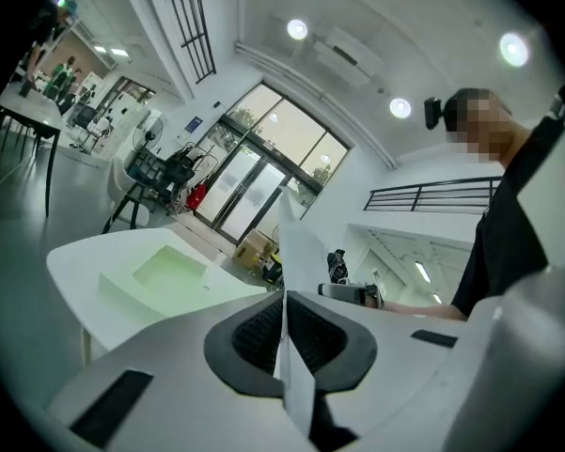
Is point [380, 145] nearer the camera than point [164, 171], or is it the reverse?
point [164, 171]
distance camera point [363, 188]
[feet]
about 12.6 ft
Find the distance between point [400, 226] and the camera. [feet]
about 7.6 ft
Estimate the distance from the camera to point [290, 132]. [feet]
about 11.8 ft
Along the viewing direction, how far away is point [238, 212]? [feet]
about 11.7 ft
How far away from the viewer does point [154, 167] sit? [feet]
about 8.5 ft
